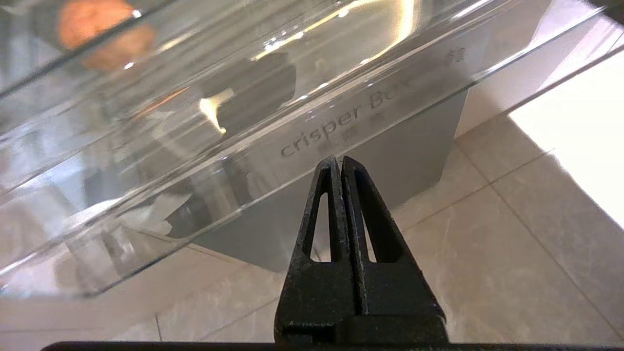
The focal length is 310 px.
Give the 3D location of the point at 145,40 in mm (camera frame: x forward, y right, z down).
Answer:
(340, -182, -148)

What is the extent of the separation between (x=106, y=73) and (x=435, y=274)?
989 mm

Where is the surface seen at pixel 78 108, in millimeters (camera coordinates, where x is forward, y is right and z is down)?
(356, -266, -77)

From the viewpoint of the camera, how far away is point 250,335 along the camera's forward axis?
1.022 m

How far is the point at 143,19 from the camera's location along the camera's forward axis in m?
0.328

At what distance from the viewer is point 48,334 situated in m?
0.845

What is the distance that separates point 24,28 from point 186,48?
0.141 metres

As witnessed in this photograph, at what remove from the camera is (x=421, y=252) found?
40.19 inches

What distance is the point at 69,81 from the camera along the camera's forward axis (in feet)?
1.103

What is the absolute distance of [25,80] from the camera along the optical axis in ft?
1.044

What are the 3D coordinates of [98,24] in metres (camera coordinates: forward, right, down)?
(0.315, -0.215, -0.153)

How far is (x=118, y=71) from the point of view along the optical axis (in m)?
0.349

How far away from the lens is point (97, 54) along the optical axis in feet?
1.087

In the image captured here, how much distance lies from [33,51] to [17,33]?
1.7 cm

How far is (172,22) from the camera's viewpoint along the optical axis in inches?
13.42
